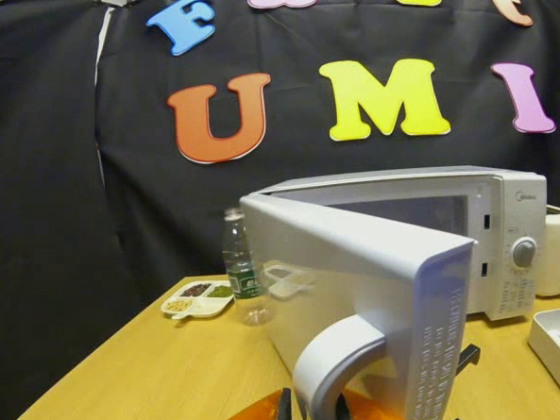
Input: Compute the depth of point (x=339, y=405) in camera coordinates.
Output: 102 mm
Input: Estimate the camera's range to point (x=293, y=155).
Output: 785 mm
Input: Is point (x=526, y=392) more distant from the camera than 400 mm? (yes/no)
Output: No
